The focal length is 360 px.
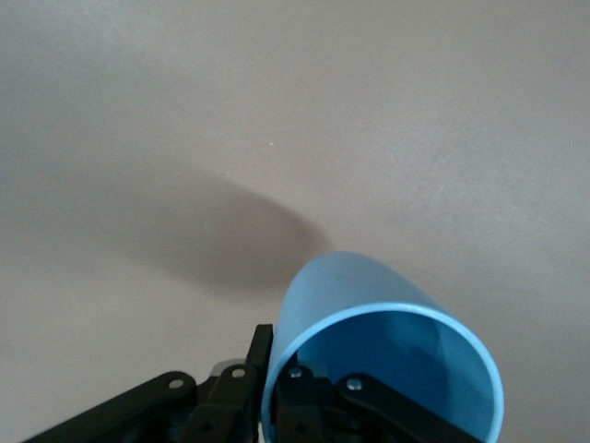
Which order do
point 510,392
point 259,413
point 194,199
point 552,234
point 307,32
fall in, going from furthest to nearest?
point 510,392, point 552,234, point 194,199, point 307,32, point 259,413

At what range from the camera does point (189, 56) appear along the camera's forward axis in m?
0.211

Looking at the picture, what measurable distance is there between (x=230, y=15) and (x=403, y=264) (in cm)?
19.3

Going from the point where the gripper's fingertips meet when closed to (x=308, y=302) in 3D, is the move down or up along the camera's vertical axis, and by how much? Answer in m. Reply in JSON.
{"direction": "up", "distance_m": 0.033}

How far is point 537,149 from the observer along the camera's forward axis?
23.6cm

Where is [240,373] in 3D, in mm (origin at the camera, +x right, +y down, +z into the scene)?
(-19, 50, 120)

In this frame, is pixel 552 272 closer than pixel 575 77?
No

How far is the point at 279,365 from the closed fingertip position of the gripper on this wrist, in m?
0.056

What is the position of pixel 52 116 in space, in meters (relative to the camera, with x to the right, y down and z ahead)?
(-0.149, -0.066, 0.215)

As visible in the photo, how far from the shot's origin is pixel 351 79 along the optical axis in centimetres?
21.9

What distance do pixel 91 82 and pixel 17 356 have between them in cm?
19.9

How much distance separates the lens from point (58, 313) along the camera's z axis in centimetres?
24.7

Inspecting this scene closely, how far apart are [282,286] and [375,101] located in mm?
137

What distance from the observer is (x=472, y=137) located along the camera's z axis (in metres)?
0.232

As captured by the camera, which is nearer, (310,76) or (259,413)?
(259,413)

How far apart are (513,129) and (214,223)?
0.206 metres

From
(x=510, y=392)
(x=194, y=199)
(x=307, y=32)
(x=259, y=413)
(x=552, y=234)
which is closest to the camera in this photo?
(x=259, y=413)

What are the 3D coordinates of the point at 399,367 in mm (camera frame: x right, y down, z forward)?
(49, 68, 171)

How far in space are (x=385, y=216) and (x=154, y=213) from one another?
0.154 m

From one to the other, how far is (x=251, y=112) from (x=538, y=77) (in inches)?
7.22

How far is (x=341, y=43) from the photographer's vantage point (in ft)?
0.701

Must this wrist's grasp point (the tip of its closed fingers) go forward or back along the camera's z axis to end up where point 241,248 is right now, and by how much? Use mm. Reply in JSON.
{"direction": "forward", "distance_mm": 78}

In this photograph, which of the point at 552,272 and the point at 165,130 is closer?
the point at 165,130

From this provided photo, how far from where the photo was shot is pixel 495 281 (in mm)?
259

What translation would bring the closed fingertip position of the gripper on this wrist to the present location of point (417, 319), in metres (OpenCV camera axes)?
(0.069, -0.016, 0.012)

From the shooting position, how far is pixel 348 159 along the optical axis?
0.759 feet

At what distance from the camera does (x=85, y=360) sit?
0.842 feet
